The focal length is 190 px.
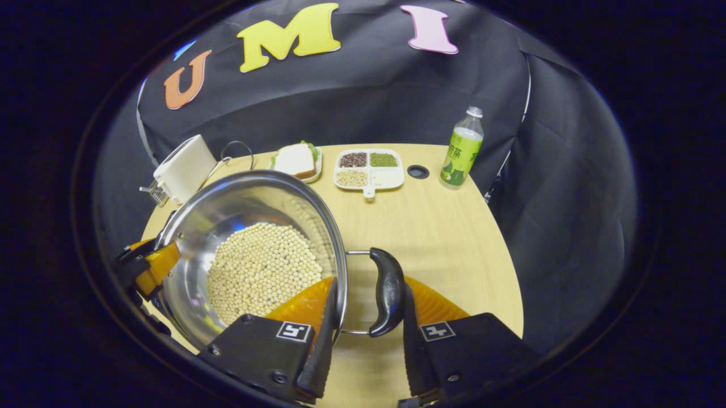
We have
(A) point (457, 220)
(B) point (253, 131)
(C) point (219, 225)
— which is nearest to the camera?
(C) point (219, 225)

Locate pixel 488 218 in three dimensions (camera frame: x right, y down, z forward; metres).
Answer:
(0.274, 0.025, 0.336)

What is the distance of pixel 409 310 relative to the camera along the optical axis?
8.8 cm

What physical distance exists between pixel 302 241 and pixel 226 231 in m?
0.132

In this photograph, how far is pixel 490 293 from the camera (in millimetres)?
227

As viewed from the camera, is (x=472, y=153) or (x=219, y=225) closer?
(x=219, y=225)

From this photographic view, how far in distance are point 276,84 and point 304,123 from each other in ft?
0.669

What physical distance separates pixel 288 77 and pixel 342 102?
21.8 centimetres

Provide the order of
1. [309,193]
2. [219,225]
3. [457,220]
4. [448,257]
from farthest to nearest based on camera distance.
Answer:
1. [457,220]
2. [448,257]
3. [219,225]
4. [309,193]

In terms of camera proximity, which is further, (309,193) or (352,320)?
(352,320)

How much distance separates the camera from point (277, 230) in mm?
234

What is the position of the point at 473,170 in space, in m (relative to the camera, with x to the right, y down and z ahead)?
(0.521, -0.203, 0.747)

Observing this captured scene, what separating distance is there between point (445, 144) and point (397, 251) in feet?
1.913

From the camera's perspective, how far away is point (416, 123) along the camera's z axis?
58.6 cm

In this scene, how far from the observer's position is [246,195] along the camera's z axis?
0.707 feet

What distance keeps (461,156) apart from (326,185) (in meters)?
0.309

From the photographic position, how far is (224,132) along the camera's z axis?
20.14 inches

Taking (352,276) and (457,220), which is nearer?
(352,276)

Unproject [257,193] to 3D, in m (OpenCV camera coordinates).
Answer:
(-0.144, -0.023, 0.216)

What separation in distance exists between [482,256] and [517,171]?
0.655 m

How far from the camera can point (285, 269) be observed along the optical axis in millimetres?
200

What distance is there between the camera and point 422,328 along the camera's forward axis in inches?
2.53

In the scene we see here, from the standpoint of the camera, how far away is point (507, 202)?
0.716 m
